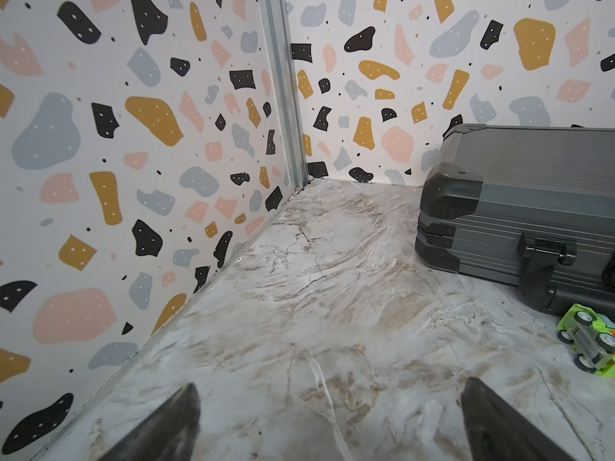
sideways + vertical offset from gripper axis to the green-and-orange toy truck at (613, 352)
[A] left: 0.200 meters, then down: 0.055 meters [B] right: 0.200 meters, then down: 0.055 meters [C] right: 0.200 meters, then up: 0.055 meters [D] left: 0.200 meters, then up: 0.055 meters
B
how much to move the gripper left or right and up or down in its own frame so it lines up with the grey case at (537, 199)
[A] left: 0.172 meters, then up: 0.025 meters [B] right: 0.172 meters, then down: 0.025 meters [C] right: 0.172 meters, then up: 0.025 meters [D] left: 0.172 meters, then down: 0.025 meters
C
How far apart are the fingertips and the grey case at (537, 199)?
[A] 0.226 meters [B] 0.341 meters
A
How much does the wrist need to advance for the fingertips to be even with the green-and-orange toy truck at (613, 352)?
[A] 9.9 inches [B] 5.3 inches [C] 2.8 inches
C
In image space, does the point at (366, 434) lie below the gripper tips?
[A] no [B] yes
B
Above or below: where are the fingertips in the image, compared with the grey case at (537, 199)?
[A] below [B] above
A
